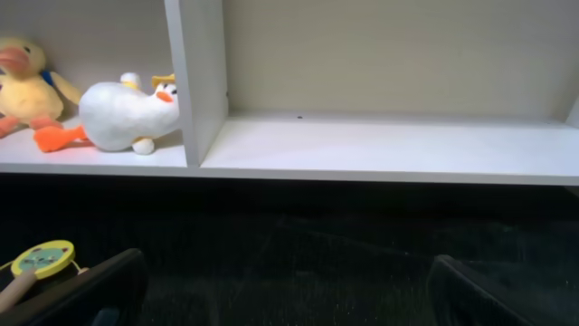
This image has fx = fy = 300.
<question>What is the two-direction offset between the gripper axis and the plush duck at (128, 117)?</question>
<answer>17.5 cm to the left; 2.9 cm down</answer>
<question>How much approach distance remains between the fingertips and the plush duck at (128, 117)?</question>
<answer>22.5 cm</answer>
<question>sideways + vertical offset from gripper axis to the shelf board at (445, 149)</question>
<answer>18.5 cm to the right; 7.8 cm down</answer>
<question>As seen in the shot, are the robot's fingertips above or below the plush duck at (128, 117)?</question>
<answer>below</answer>
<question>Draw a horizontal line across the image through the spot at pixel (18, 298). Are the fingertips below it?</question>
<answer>no</answer>
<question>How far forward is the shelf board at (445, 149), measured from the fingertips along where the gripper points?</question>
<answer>25.4 cm</answer>
